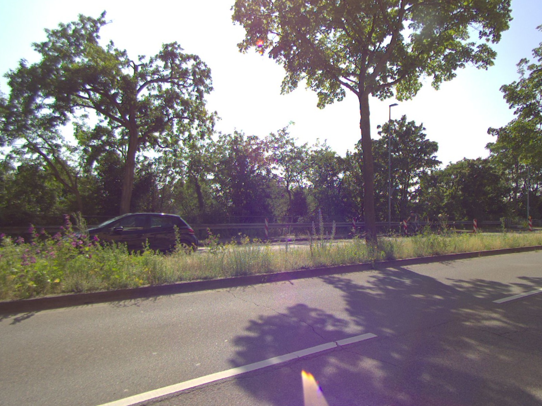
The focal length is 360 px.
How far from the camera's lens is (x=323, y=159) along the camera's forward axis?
29.7 meters

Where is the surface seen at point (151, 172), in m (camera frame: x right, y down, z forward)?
(-6.99, -1.70, 21.44)

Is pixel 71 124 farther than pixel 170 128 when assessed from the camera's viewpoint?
No

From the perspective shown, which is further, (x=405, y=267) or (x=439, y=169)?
(x=439, y=169)

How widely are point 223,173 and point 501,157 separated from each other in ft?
172

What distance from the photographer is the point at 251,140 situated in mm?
24820

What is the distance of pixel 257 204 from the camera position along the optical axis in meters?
23.9

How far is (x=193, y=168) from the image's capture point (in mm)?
22775

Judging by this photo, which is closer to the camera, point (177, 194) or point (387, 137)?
point (177, 194)

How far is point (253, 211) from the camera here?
25.8m

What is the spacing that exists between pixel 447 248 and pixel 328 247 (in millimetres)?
3794

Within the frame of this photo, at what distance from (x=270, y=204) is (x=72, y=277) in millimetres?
23927

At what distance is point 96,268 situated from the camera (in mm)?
7128

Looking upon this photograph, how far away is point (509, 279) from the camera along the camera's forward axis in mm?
7657

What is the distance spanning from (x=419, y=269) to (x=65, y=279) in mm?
7618

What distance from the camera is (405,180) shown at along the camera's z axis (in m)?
35.4

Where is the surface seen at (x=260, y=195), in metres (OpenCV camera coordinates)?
(-0.67, -0.48, 24.04)

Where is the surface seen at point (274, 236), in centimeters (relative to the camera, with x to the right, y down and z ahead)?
(26, 198, 2229)

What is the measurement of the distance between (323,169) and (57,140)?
18336 mm

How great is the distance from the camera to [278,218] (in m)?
29.7

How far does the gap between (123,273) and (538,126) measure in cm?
2140

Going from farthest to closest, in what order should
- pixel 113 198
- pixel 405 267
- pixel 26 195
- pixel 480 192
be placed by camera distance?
pixel 480 192 > pixel 113 198 > pixel 26 195 > pixel 405 267

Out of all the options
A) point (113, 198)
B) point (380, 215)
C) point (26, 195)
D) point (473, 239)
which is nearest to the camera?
point (473, 239)
